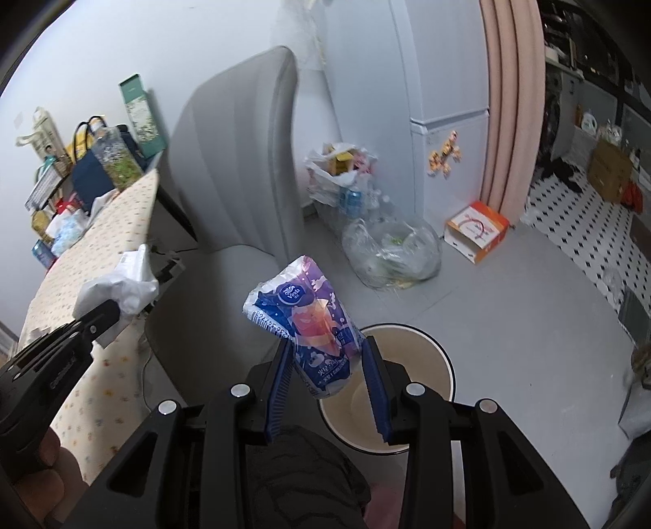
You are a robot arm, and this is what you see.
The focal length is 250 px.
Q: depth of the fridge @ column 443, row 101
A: 57.6 cm
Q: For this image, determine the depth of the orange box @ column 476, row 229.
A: 92.4 cm
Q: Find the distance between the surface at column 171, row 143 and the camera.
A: 49.3 cm
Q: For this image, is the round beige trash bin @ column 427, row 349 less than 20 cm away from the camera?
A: nope
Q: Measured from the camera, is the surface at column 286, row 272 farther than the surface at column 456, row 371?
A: nope
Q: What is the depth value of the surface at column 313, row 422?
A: 72.3 cm
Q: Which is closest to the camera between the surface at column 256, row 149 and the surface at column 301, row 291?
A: the surface at column 301, row 291
